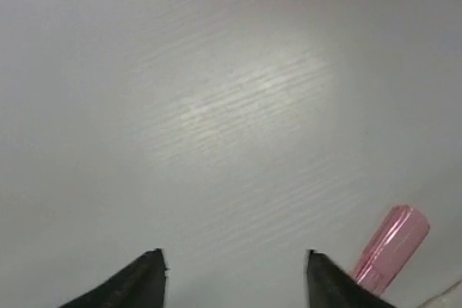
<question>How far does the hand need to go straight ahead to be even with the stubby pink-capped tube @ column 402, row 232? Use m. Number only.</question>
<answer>0.100</answer>
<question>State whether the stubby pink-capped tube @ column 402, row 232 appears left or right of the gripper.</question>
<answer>right</answer>
